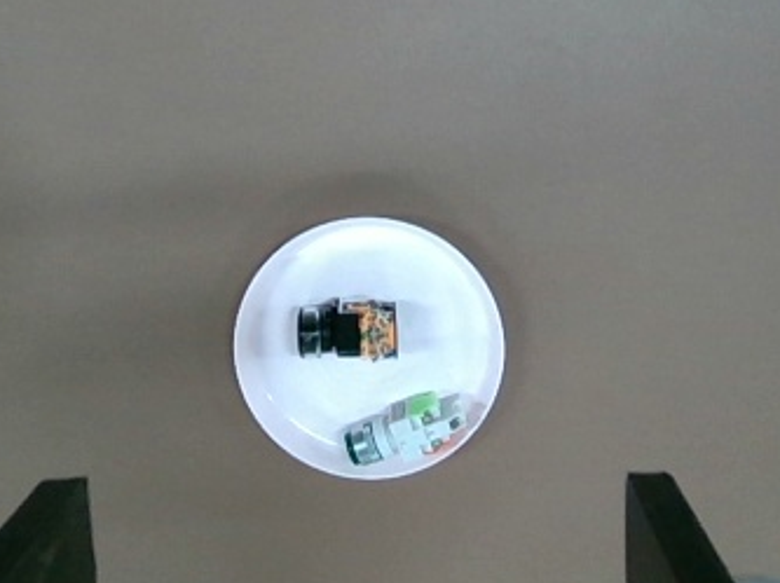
The width across the plate works out to 18.3 cm.
The camera sees the plate at a depth of 63.6 cm.
